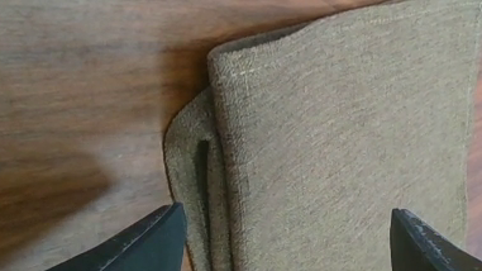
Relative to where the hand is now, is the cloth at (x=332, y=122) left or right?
right
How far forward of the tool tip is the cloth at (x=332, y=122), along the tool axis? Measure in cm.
8.1 cm
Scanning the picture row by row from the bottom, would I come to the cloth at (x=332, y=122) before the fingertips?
no
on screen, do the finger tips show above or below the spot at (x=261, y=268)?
above
